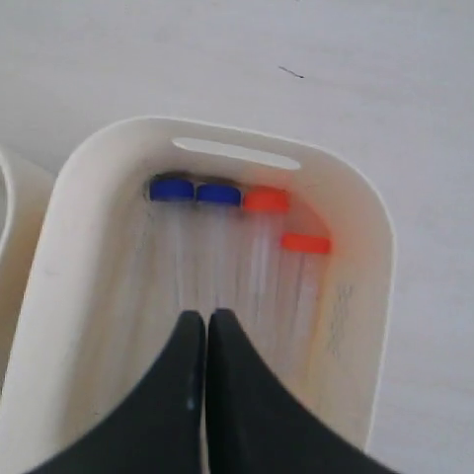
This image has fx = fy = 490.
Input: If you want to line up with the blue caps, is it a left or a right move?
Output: Confirmed: left.
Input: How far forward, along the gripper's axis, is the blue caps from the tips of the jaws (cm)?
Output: It's 25.1 cm.
